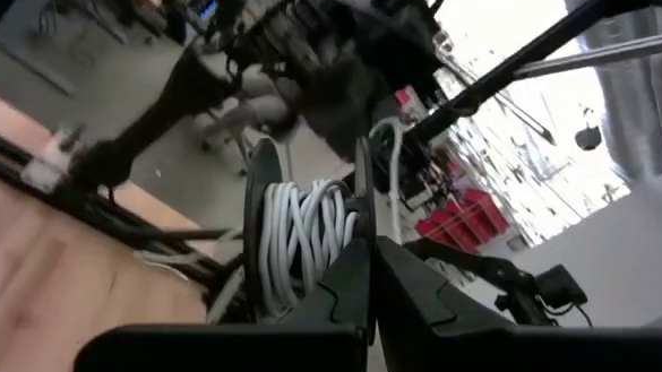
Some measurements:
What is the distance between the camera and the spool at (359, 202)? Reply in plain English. The spool at (359, 202) has a depth from the camera of 118 mm.
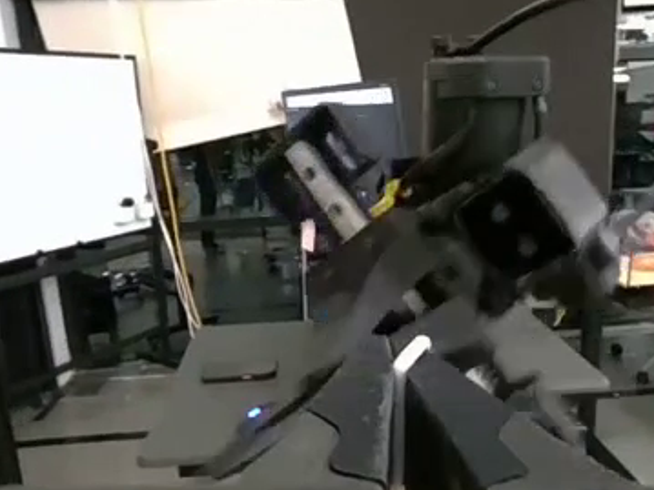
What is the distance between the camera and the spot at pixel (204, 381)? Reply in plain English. The spot at pixel (204, 381) has a depth from the camera of 1200 mm.
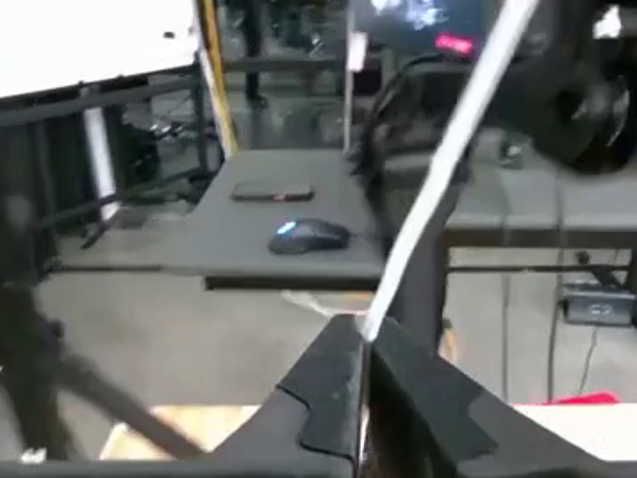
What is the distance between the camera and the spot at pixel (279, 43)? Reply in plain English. The spot at pixel (279, 43) has a depth from the camera of 3494 mm.
